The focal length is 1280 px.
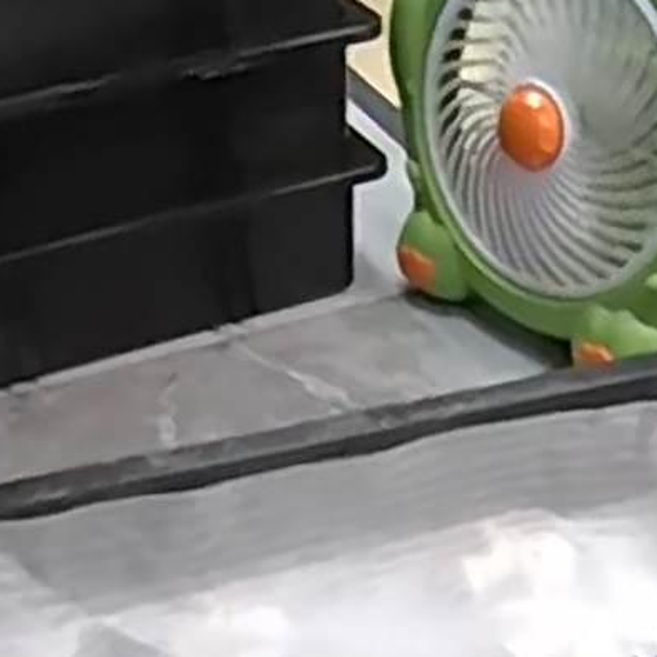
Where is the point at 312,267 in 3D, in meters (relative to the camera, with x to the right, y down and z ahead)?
(-0.010, -0.038, 0.822)

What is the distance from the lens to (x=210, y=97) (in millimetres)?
689

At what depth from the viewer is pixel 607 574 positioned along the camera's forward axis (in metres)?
0.545

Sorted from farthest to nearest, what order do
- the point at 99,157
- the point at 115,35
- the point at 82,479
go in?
the point at 99,157
the point at 115,35
the point at 82,479

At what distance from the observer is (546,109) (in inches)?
24.91

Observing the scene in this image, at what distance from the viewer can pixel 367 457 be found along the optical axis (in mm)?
525

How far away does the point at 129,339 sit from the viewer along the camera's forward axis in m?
0.747

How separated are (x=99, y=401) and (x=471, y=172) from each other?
0.792 ft

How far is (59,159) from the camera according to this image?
710mm

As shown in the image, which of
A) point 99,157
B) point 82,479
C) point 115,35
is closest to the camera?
point 82,479

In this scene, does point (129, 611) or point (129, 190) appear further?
point (129, 190)

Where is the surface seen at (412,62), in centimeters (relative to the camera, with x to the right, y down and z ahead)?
(4.5, -14.2, 70.5)

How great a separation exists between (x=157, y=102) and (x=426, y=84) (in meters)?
0.145

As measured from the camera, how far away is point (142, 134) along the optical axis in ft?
2.294

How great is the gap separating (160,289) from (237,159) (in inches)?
3.33

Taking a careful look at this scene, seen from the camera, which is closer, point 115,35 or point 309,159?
point 115,35

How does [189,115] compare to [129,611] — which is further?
[189,115]

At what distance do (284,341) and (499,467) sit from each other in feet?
0.796

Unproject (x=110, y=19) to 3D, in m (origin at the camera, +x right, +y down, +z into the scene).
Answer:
(-0.105, -0.148, 0.631)

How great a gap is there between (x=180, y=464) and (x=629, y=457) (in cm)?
19.3

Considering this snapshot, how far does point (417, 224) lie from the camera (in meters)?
0.745

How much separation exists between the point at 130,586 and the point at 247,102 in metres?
0.293

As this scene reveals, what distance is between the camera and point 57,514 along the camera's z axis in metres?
0.505
